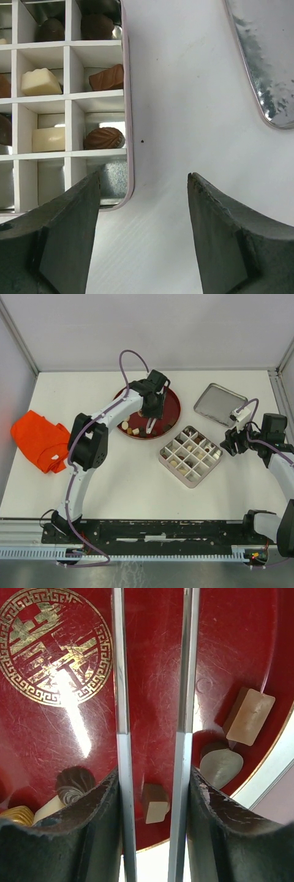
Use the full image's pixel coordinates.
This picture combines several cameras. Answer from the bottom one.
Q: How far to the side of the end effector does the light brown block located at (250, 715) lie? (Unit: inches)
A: Right 2.5 in
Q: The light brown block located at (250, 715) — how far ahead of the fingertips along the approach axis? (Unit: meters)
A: 0.040 m
